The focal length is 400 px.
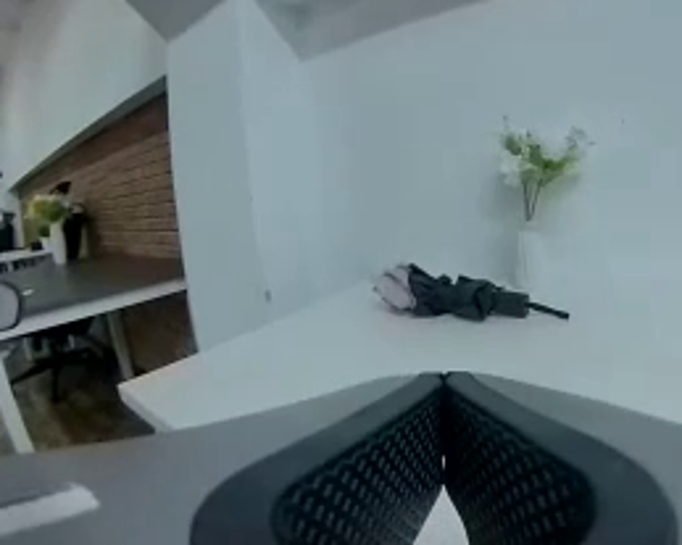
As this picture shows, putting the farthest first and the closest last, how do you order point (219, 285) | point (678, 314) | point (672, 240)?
point (219, 285) → point (672, 240) → point (678, 314)

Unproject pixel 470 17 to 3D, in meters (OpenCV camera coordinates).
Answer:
(0.238, -0.502, 0.647)

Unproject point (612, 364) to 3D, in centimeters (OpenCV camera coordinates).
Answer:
(28.0, 11.2, 36.5)

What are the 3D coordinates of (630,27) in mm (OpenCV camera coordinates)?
(473, -400, 461)

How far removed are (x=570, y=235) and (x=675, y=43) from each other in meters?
0.39

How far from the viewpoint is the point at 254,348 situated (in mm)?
627

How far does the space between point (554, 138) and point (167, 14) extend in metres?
1.09

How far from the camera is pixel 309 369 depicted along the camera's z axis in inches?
20.66

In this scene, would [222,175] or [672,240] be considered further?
[222,175]

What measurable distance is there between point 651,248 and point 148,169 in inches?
73.66

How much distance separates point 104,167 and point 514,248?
87.61 inches

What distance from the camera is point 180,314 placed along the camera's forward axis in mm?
1734

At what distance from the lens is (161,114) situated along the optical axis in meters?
1.57

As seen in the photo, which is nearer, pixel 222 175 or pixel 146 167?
pixel 222 175

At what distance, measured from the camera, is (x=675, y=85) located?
1.457 ft

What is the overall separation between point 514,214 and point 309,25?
0.72 meters

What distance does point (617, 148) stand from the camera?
541 millimetres

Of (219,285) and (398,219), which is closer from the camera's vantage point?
(398,219)

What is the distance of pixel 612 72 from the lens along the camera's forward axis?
507mm

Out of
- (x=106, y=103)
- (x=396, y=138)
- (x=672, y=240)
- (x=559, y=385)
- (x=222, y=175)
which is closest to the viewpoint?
(x=559, y=385)

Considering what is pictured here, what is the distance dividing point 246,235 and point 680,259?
2.969ft

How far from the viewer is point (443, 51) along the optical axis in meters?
0.71

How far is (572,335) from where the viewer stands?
1.480ft
